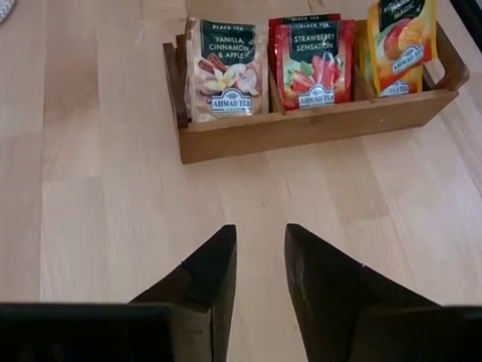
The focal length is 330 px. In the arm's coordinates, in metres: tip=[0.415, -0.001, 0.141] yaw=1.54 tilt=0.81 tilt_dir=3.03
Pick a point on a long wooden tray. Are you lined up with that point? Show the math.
Long wooden tray: at (310, 125)
Spot straight below the gripper: (231, 296)
Error right in the image ~ 0.062 m
Error up in the image ~ 0.132 m
Image right, in the arm's axes = (cos(yaw), sin(yaw)) = (cos(1.54), sin(1.54)) = (0.031, 1.000)
Image up, in the arm's axes = (-sin(yaw), cos(yaw)) = (-1.000, 0.031)
Move = error right * image right + error up * image up = 0.062 * (0.031, 1.000) + 0.132 * (-1.000, 0.031) = (-0.130, 0.066) m
New position = tip + move = (0.415, -0.001) + (-0.130, 0.066) = (0.285, 0.065) m
Length of the move = sqrt((-0.130)**2 + 0.066**2) = 0.146 m
Lined up (within 0.02 m)? 0.146 >= 0.02, so no
